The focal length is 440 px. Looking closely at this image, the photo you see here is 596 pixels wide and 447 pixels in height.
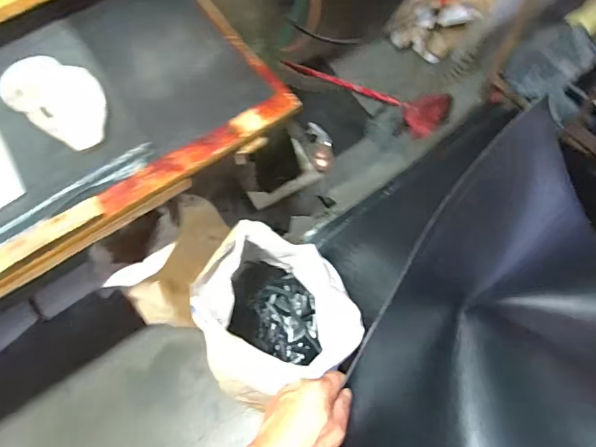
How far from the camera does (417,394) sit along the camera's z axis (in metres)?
0.658

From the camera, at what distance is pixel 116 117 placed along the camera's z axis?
2.385 ft

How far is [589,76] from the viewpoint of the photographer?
55.74 inches

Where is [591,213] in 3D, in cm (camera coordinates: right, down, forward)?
(105.0, -3.7, 156.8)

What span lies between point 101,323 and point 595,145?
1.828 meters

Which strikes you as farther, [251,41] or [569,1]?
[569,1]

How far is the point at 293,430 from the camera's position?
0.438 metres

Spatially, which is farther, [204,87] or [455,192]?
[204,87]

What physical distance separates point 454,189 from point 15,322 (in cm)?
149.4

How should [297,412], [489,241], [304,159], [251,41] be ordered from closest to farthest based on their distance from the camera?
1. [297,412]
2. [489,241]
3. [251,41]
4. [304,159]

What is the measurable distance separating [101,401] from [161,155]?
1.051 meters

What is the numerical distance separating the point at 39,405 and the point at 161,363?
0.401 metres

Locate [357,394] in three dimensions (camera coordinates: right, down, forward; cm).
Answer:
(7.8, 22.3, 57.3)

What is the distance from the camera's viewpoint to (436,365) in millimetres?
702

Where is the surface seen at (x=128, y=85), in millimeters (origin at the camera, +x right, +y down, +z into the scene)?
(-290, -236, 749)

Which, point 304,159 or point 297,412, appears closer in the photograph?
point 297,412

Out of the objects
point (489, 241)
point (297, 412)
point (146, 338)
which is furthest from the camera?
point (146, 338)

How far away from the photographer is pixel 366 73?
193.0 centimetres

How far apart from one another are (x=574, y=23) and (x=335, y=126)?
41.07 inches

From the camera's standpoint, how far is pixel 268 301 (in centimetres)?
119.5

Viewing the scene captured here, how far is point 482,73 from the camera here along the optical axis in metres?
1.787

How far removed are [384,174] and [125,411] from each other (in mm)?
1197

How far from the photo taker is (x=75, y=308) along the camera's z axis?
1.539 m
